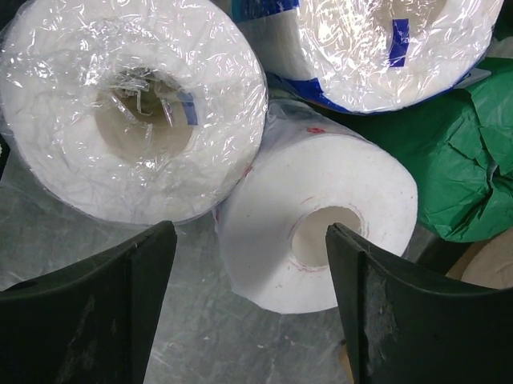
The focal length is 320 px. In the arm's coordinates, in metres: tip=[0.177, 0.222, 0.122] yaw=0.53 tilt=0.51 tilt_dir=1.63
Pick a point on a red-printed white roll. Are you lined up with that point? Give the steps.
Red-printed white roll: pixel (321, 240)
Spot straight below the gripper: (254, 222)
Offset right in the image ≈ 0.037 m
Offset up in the image ≈ -0.017 m
Image right, in the arm's axes = (cos(yaw), sin(yaw)) = (cos(0.53), sin(0.53)) = (0.863, 0.506)
Image up, in the arm's axes = (-sin(yaw), cos(yaw)) = (-0.506, 0.863)
Move = offset right × image right + offset up × image up = 0.037 × (0.863, 0.506) + (-0.017) × (-0.506, 0.863) = (0.041, 0.004) m
Goal = tip + move = (0.177, 0.222) + (0.041, 0.004) = (0.218, 0.226) m
Length of the move = √(0.041² + 0.004²) = 0.041 m
Lined up (within 0.02 m)? 0.041 ≥ 0.02, so no
